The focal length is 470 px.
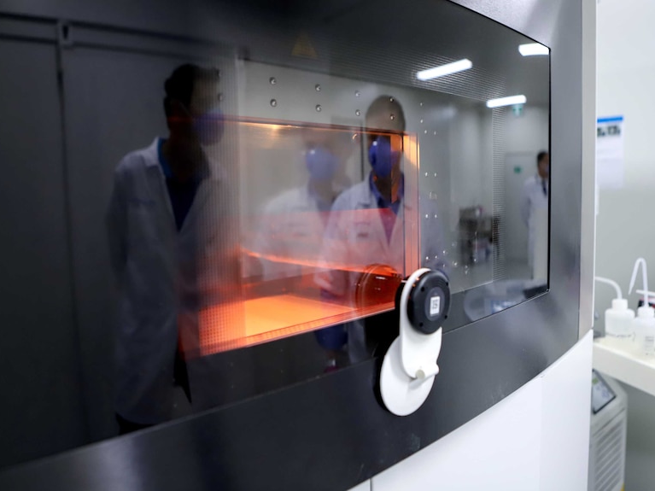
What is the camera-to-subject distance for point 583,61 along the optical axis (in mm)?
897

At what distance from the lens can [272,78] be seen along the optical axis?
1.39 feet

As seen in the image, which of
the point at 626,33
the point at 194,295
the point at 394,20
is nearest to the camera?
the point at 194,295

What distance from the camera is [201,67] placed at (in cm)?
37

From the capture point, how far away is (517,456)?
0.75m

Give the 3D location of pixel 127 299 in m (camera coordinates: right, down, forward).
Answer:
(-0.14, 0.04, 0.35)

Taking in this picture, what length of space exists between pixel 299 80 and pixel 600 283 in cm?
166

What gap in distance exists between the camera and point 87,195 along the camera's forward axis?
12.7 inches

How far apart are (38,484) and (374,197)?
0.38 meters

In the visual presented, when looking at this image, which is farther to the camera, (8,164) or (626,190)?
(626,190)

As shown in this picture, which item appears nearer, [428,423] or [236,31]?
[236,31]

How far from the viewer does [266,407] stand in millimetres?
417

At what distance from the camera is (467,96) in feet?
2.07

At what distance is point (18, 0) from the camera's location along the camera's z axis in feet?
1.00

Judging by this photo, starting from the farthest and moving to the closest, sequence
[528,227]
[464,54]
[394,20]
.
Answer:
[528,227], [464,54], [394,20]

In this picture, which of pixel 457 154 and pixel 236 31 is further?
pixel 457 154

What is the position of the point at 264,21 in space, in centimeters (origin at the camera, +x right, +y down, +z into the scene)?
(-5, -19, 41)

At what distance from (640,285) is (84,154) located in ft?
6.18

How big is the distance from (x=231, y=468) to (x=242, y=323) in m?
0.12

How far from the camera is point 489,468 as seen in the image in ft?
2.26

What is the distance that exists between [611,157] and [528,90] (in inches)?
47.1

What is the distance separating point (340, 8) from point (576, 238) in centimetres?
65

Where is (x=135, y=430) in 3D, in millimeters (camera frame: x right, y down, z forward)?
(-141, 136, 353)
